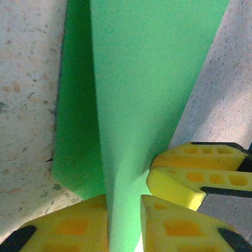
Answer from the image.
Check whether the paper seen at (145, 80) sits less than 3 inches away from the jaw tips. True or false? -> true
